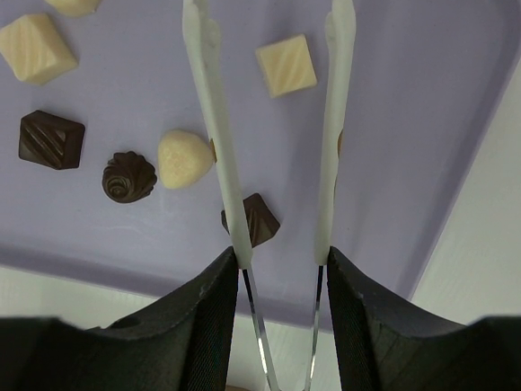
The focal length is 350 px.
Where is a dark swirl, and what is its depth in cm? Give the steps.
Location: (128, 181)
Endpoints: (117, 201), (140, 155)
Size in the image = √((140 − 117)² + (201 − 155)²) = 51 px
Physical size ≈ 2.9 cm
Distance from the camera = focal length × physical size / size in the image = 350 × 2.9 / 51 = 19.9 cm
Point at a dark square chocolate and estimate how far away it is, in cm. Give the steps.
Location: (50, 138)
Endpoints: (43, 164), (57, 117)
Size in the image = √((57 − 43)² + (164 − 117)²) = 49 px
Physical size ≈ 2.6 cm
Distance from the camera = focal length × physical size / size in the image = 350 × 2.6 / 49 = 18.6 cm
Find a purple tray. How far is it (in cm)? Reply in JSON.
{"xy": [437, 52], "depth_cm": 18.4}
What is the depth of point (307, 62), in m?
0.176
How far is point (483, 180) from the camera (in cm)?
21.2
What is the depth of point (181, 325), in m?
0.072
